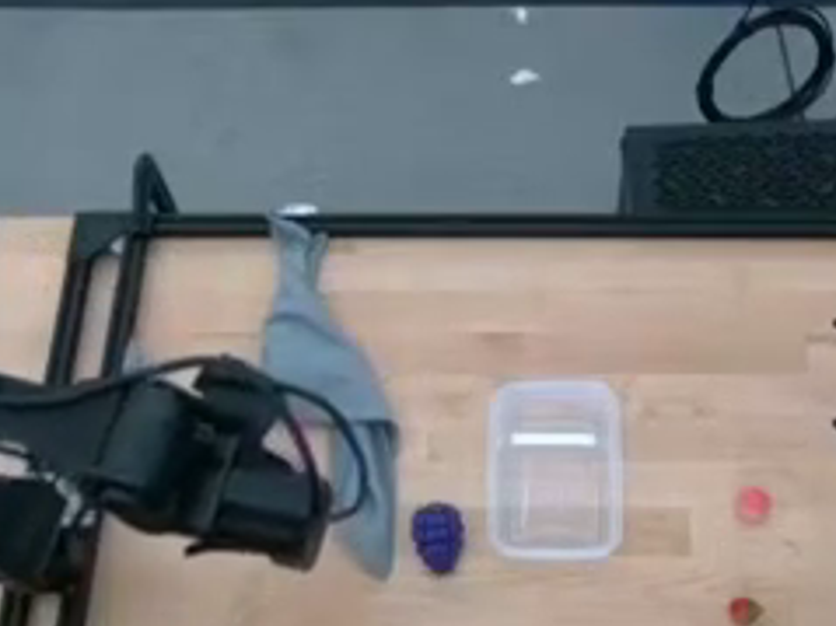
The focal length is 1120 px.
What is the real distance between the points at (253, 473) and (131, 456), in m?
0.093
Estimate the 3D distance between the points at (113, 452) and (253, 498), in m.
0.093
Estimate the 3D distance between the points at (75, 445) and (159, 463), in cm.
4.8
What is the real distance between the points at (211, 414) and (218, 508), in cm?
5.8
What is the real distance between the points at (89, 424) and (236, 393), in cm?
15.4
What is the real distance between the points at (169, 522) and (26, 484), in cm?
31.9
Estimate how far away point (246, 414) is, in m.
0.786
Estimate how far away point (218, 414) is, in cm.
69.2
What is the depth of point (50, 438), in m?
0.639
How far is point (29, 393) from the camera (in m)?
0.651
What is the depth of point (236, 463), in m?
0.701
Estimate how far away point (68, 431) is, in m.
0.641
